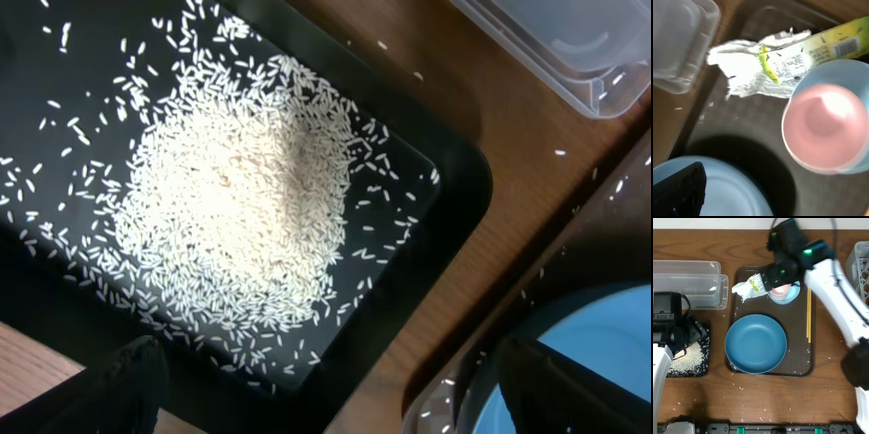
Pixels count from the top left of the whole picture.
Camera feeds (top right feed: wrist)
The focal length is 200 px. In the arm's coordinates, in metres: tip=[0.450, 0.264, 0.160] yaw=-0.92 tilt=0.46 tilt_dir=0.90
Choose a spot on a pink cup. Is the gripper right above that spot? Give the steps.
Pink cup: at (825, 125)
Spot straight below the gripper: (801, 147)
Offset right in the image ≈ 0.021 m
Offset up in the image ≈ 0.019 m
Image right, in the arm's axes = (cos(yaw), sin(yaw)) = (cos(-0.92), sin(-0.92)) = (0.606, -0.796)
Image up, in the arm's axes = (-sin(yaw), cos(yaw)) = (0.796, 0.606)
Move = offset right × image right + offset up × image up = 0.021 × (0.606, -0.796) + 0.019 × (0.796, 0.606) = (0.028, -0.005) m
Goal = tip + move = (0.450, 0.264) + (0.028, -0.005) = (0.478, 0.259) m
Length of the move = √(0.028² + (-0.005)²) = 0.028 m
Lined up (within 0.02 m)? 0.028 ≥ 0.02, so no
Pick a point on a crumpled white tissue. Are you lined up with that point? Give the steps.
Crumpled white tissue: at (744, 66)
Spot straight below the gripper: (801, 147)
Offset right in the image ≈ -0.076 m
Offset up in the image ≈ 0.088 m
Image right, in the arm's axes = (cos(yaw), sin(yaw)) = (cos(-0.92), sin(-0.92)) = (0.606, -0.796)
Image up, in the arm's axes = (-sin(yaw), cos(yaw)) = (0.796, 0.606)
Move = offset right × image right + offset up × image up = -0.076 × (0.606, -0.796) + 0.088 × (0.796, 0.606) = (0.024, 0.114) m
Goal = tip + move = (0.450, 0.264) + (0.024, 0.114) = (0.474, 0.378) m
Length of the move = √(0.024² + 0.114²) = 0.116 m
Lined up (within 0.02 m)? 0.116 ≥ 0.02, so no
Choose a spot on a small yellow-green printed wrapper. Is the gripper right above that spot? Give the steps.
Small yellow-green printed wrapper: at (828, 44)
Spot straight below the gripper: (801, 147)
Offset right in the image ≈ 0.027 m
Offset up in the image ≈ 0.108 m
Image right, in the arm's axes = (cos(yaw), sin(yaw)) = (cos(-0.92), sin(-0.92)) = (0.606, -0.796)
Image up, in the arm's axes = (-sin(yaw), cos(yaw)) = (0.796, 0.606)
Move = offset right × image right + offset up × image up = 0.027 × (0.606, -0.796) + 0.108 × (0.796, 0.606) = (0.102, 0.044) m
Goal = tip + move = (0.450, 0.264) + (0.102, 0.044) = (0.552, 0.308) m
Length of the move = √(0.102² + 0.044²) = 0.111 m
Lined up (within 0.02 m)? 0.111 ≥ 0.02, so no
